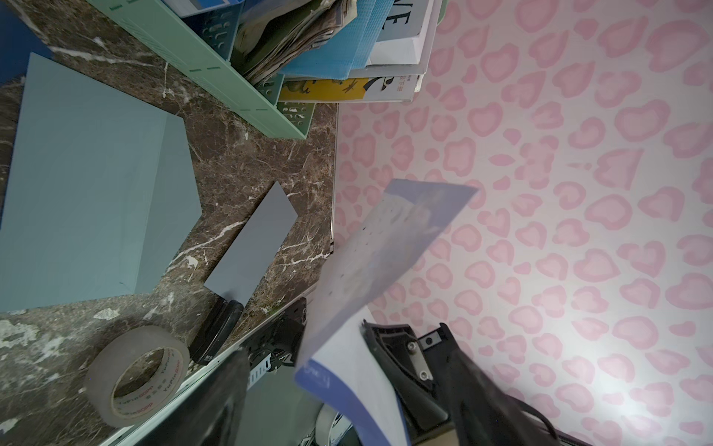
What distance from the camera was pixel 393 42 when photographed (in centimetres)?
29.1

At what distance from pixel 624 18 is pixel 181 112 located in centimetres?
76.0

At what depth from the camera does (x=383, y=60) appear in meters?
0.33

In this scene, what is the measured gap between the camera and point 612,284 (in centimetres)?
54.6

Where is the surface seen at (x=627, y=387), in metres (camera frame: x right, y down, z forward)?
(0.636, 0.352, 0.566)

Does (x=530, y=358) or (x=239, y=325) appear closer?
(x=239, y=325)

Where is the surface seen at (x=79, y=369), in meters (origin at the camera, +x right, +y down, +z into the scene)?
(-0.308, 0.158, 0.285)

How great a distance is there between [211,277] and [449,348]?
0.36 meters

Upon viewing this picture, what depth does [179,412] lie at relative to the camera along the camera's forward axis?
0.07 metres

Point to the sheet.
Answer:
(386, 247)

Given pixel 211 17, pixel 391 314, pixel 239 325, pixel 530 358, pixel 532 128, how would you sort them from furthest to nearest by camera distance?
1. pixel 391 314
2. pixel 530 358
3. pixel 532 128
4. pixel 239 325
5. pixel 211 17

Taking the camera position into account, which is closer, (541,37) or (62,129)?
(62,129)

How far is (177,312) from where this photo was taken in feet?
1.22

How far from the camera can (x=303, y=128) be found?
0.43 m

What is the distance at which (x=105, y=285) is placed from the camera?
0.29m

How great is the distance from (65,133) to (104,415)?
0.946 feet

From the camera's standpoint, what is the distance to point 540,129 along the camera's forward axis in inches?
21.45

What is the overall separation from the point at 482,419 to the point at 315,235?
0.60m
